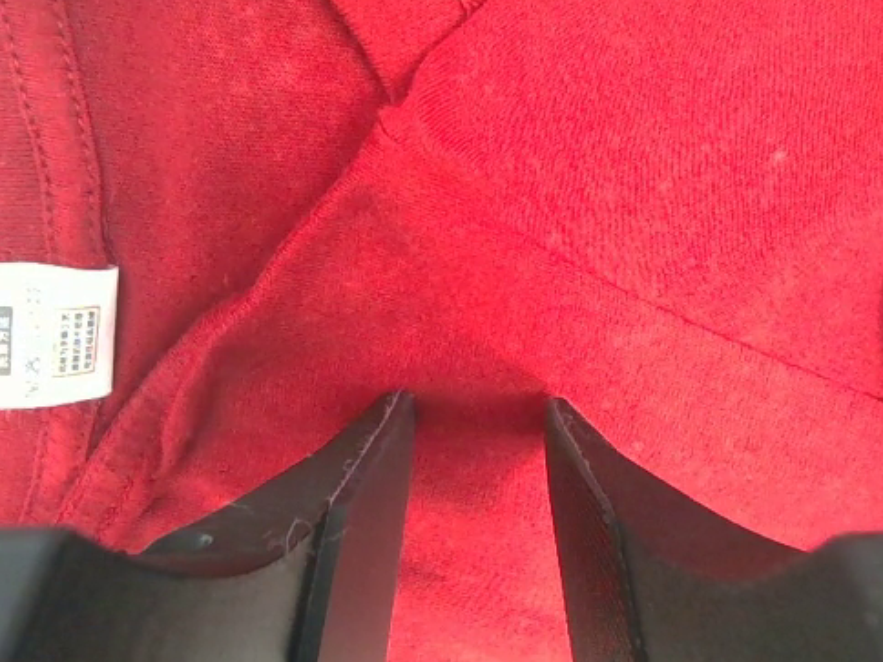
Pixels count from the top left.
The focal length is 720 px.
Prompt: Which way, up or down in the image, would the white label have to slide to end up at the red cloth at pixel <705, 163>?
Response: up

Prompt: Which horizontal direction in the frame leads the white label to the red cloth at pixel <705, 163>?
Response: right

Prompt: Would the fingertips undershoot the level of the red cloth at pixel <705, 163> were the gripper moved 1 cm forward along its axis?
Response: yes

